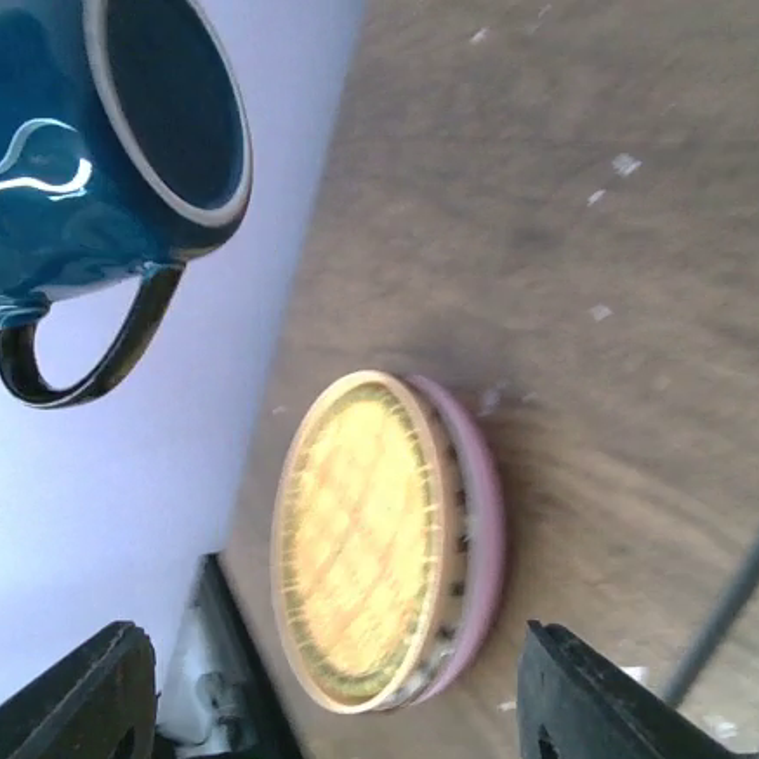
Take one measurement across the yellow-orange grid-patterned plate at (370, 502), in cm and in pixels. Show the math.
True size ≈ 18.9 cm
Edge pixels: (369, 372), (369, 709)
Size in the image = 709 - 372 = 337 px
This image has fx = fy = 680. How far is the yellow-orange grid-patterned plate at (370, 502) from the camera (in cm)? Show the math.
Distance from the camera = focal length · true size / size in the image = 680 · 18.9 / 337 = 38.1 cm
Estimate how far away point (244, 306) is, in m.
0.75
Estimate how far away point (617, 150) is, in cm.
32.6
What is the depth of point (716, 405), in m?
0.27
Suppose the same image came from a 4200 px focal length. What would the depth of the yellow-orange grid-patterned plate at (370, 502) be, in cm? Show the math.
Distance from the camera = focal length · true size / size in the image = 4200 · 18.9 / 337 = 235.5 cm
